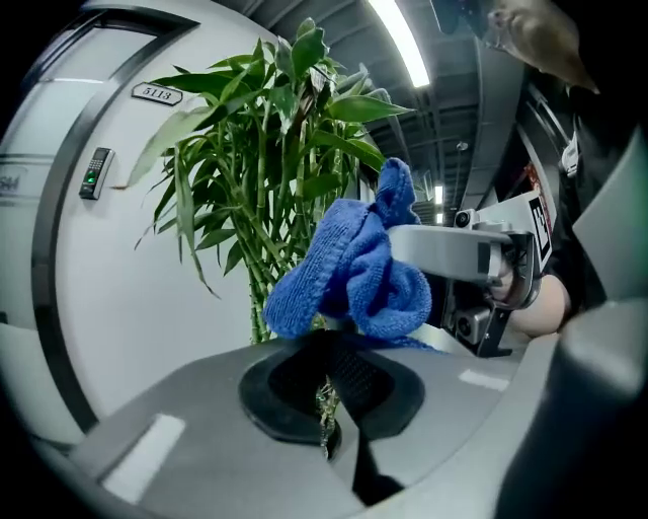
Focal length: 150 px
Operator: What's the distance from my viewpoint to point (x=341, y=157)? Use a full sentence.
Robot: Point (x=341, y=157) has a depth from the camera of 329 mm.
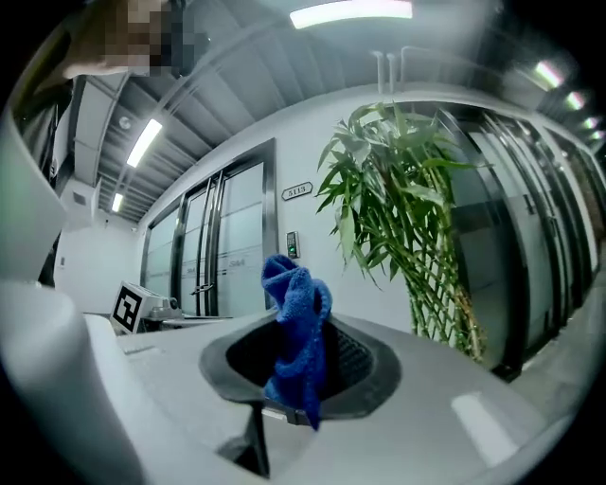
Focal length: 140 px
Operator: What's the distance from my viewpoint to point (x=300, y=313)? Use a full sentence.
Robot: Point (x=300, y=313) has a depth from the camera of 80 mm.
